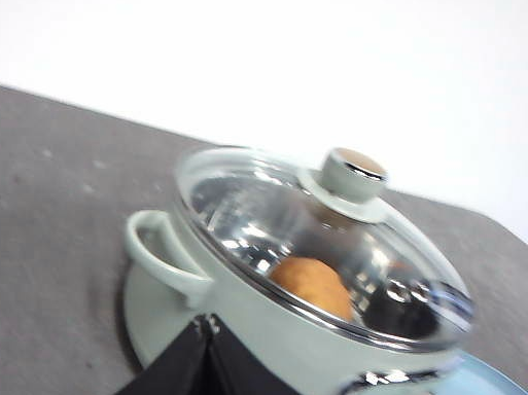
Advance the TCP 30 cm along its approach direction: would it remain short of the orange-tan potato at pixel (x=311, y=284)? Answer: no
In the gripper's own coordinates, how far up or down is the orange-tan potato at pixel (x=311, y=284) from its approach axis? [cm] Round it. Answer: 8 cm down
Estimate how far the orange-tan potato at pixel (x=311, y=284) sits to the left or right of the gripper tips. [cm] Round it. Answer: 8 cm right
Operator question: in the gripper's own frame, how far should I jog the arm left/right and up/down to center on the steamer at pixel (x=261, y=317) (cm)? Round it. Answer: 3 cm right and 6 cm down
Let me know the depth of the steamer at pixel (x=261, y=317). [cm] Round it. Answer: ~26 cm
